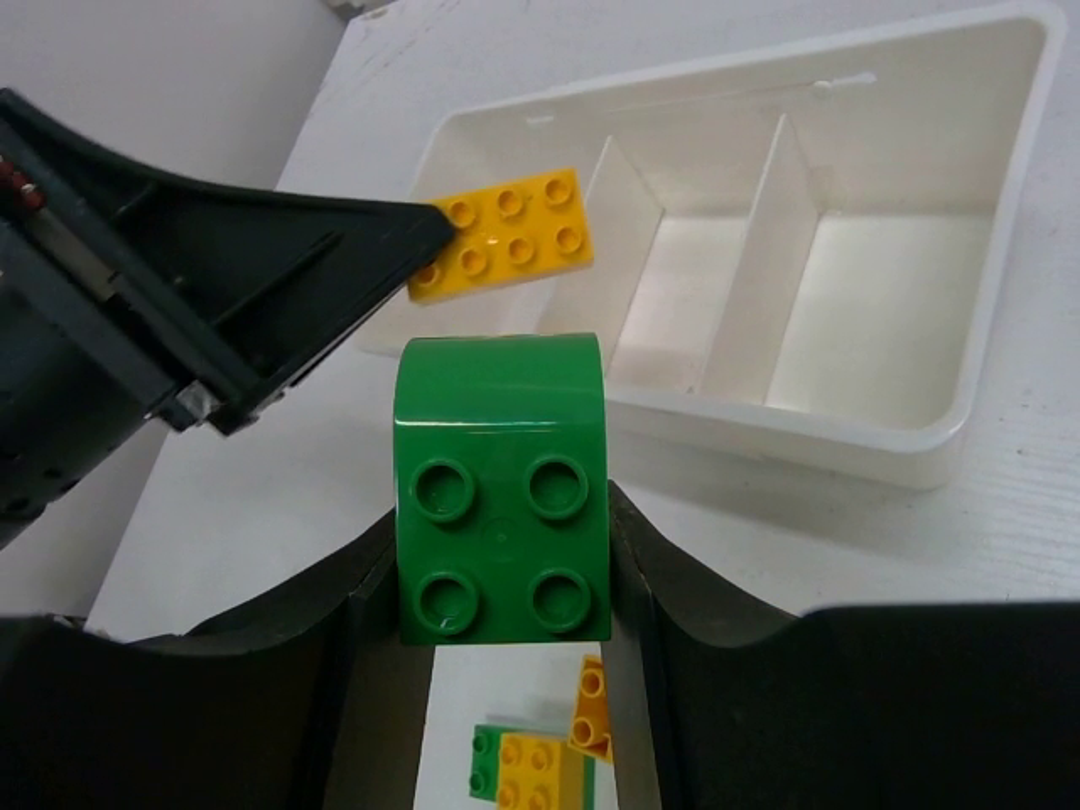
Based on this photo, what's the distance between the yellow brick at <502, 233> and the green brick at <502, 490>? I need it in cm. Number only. 13.9
